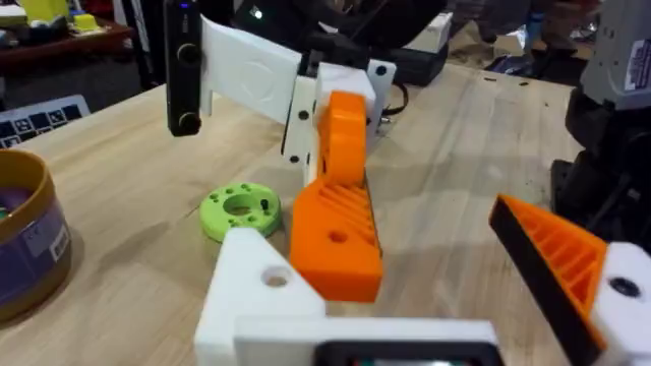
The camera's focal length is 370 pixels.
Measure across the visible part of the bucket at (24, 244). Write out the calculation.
True span ≈ 13.0 cm
Edges: (36, 156), (36, 306)
Span in pixels = 306 - 156 = 150 px
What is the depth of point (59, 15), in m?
1.314
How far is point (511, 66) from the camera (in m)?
1.283
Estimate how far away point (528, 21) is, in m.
1.356
